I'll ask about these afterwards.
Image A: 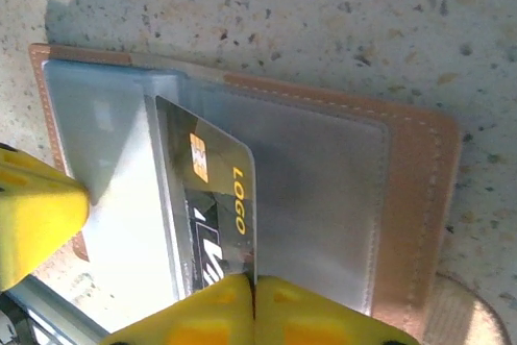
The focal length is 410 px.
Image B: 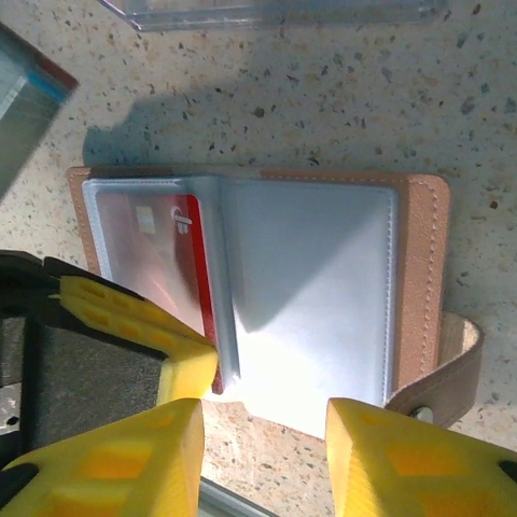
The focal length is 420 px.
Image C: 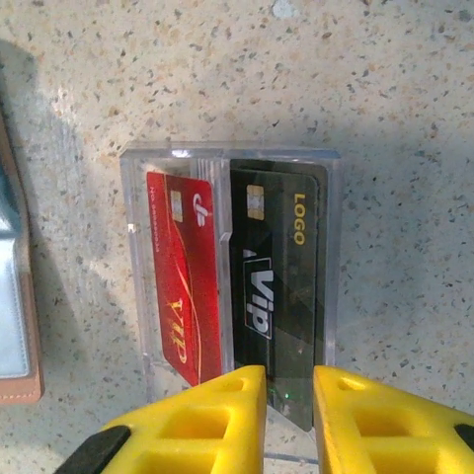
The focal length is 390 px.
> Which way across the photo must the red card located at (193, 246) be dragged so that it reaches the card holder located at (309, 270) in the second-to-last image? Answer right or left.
Right.
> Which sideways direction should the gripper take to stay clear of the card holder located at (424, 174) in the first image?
Left.
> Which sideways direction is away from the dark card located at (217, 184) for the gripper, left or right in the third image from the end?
Right.
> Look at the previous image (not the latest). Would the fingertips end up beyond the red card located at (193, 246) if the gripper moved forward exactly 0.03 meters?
Nope.
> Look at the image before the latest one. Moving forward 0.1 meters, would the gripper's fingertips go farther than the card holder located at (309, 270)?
Yep.
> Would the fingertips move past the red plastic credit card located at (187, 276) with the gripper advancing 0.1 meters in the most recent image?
Yep.
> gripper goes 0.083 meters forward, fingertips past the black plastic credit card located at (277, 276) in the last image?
Yep.
